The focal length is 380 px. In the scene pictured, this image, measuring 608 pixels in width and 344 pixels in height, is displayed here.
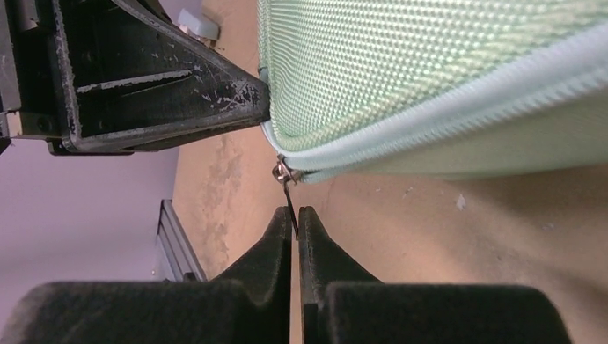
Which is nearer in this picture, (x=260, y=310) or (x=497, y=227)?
(x=260, y=310)

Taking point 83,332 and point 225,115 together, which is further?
point 225,115

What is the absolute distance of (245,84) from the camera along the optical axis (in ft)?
0.490

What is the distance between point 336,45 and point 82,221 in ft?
2.010

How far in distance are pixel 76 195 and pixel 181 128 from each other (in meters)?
0.516

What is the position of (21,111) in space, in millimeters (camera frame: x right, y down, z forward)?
(-110, -24, 147)

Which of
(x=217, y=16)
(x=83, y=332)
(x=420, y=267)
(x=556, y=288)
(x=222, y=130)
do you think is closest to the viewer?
(x=83, y=332)

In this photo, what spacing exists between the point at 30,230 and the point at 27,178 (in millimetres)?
84

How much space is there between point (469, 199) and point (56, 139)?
178 millimetres

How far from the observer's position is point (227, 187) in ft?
1.354

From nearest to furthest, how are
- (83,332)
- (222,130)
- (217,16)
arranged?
1. (83,332)
2. (222,130)
3. (217,16)

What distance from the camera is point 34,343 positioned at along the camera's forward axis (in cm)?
3.1

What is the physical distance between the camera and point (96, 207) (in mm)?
595

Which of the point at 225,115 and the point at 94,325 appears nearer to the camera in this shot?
the point at 94,325

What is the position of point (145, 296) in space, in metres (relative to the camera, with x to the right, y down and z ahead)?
(-0.014, 0.011, 0.034)

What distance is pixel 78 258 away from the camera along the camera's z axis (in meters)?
0.609

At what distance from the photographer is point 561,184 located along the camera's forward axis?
5.41 inches

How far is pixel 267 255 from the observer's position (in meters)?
0.094

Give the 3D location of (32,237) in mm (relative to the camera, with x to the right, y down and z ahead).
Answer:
(-408, 99, 563)

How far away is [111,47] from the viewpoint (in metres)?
0.162

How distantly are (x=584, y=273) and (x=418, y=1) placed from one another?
0.370ft

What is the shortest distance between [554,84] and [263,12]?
12.6cm

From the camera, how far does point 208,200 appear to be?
46.5 centimetres
